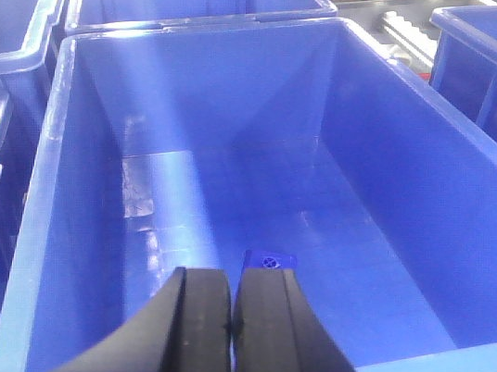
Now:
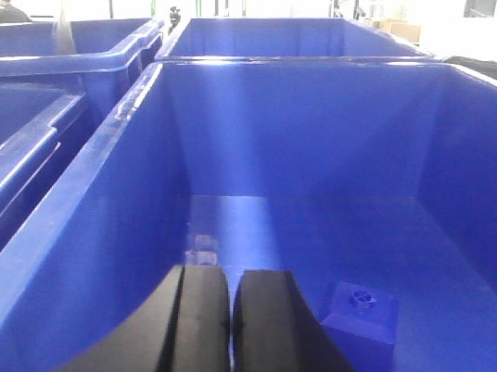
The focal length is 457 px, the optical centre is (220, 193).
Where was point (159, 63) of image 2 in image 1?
[72, 39]
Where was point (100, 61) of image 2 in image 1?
[17, 62]
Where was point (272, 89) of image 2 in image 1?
[185, 55]
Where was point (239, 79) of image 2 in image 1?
[153, 48]
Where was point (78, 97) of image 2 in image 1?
[3, 103]
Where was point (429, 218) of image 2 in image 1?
[329, 157]
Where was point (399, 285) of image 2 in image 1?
[304, 226]
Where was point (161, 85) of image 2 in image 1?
[79, 65]
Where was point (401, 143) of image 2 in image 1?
[304, 92]
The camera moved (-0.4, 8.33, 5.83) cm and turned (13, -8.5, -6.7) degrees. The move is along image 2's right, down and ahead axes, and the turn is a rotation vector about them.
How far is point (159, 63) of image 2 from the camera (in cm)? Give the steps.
In image 1: (72, 39)
Lens distortion: small
Corrected for the turn = (72, 39) rotated by (-13, 8.5, 6.7) degrees = (161, 140)
Parallax in y = 140 − 63 = 77 px
Pixels from centre = 140 − 193 = -53 px
Depth = (focal length × move down − pixels from centre × move ahead) ÷ parallax = (457 × 8.33 − (-53) × 5.83) ÷ 77 = (3806.81 − (-308.99)) ÷ 77 = 4115.8 ÷ 77 = 53.5 cm
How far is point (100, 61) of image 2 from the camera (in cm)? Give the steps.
In image 1: (17, 62)
Lens distortion: small
Corrected for the turn = (17, 62) rotated by (-13, 8.5, 6.7) degrees = (109, 156)
Parallax in y = 156 − 61 = 95 px
Pixels from centre = 156 − 193 = -37 px
Depth = (focal length × move down − pixels from centre × move ahead) ÷ parallax = (457 × 8.33 − (-37) × 5.83) ÷ 95 = (3806.81 − (-215.71)) ÷ 95 = 4022.52 ÷ 95 = 42.3 cm
